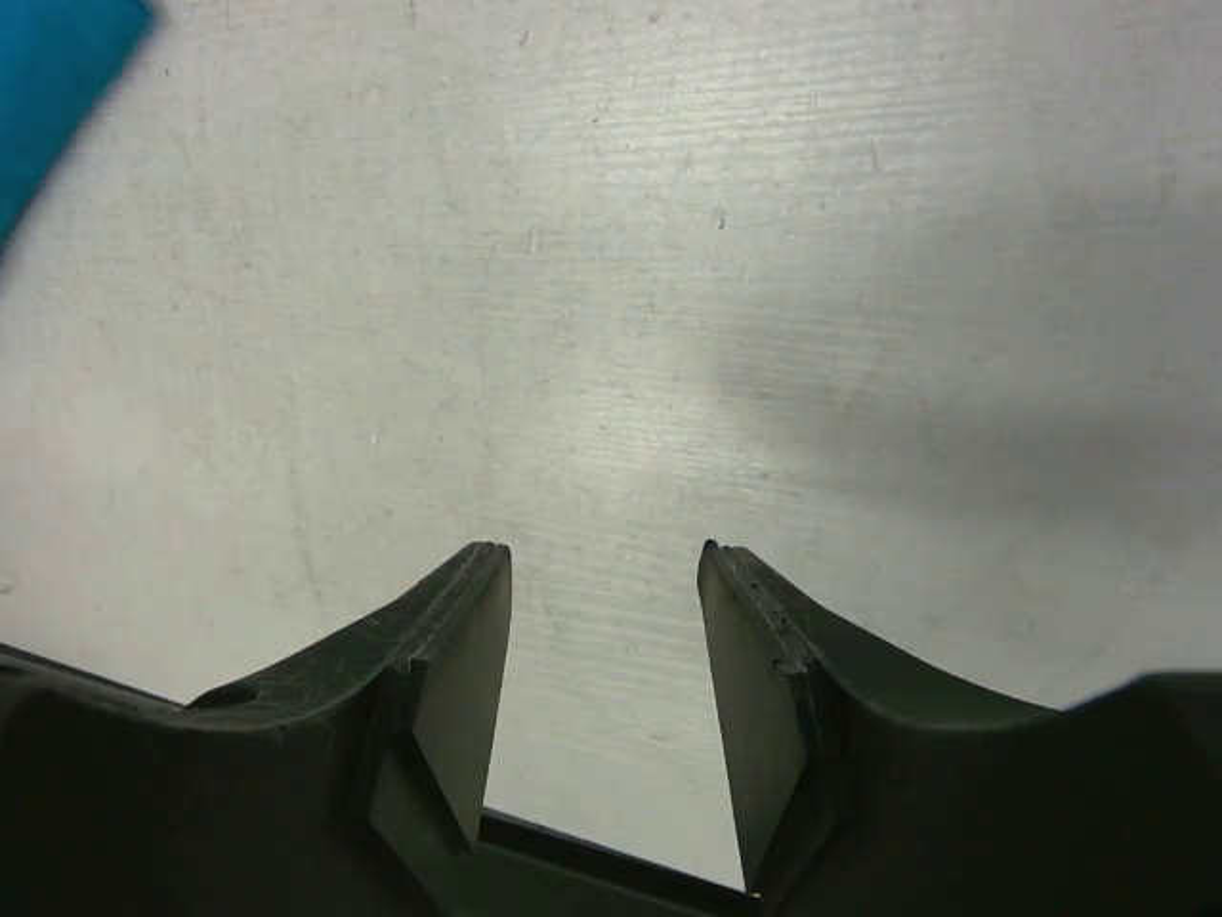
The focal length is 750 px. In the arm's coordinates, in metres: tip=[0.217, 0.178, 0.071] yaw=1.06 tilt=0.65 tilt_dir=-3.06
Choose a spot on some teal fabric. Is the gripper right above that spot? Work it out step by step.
Teal fabric: at (65, 48)
Spot straight below the gripper: (696, 443)
Offset right in the image: about -0.219 m
Offset up in the image: about 0.110 m
Image right, in the arm's axes = (cos(yaw), sin(yaw)) = (cos(1.06), sin(1.06)) = (0.489, 0.872)
Image up, in the arm's axes = (-sin(yaw), cos(yaw)) = (-0.872, 0.489)
Move = offset right * image right + offset up * image up = -0.219 * (0.489, 0.872) + 0.110 * (-0.872, 0.489) = (-0.203, -0.137) m
New position = tip + move = (0.217, 0.178) + (-0.203, -0.137) = (0.014, 0.041) m
Length of the move = sqrt((-0.203)^2 + (-0.137)^2) = 0.245 m
Lined up (within 0.02 m)? 0.245 >= 0.02, so no
